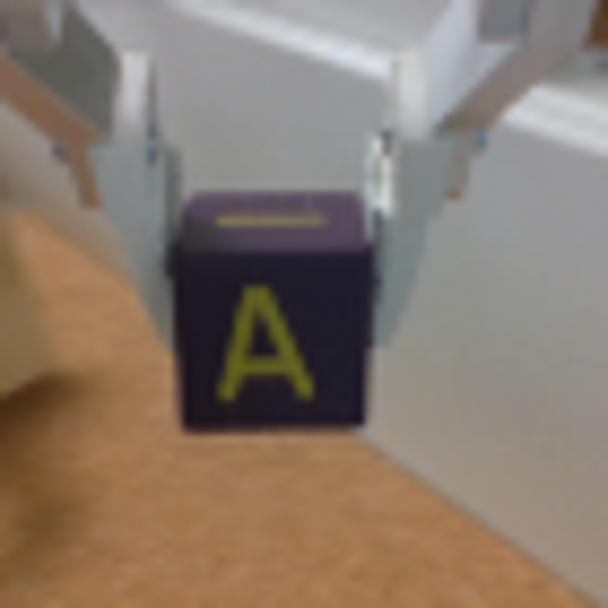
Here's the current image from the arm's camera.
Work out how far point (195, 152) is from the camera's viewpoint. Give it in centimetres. 53.1 centimetres
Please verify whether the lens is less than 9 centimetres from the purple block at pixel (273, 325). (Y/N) N
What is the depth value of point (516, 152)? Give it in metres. 0.326 metres
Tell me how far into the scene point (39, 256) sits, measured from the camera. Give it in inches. 26.7 inches
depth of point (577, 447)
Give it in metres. 0.364 metres
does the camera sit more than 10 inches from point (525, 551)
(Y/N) Y
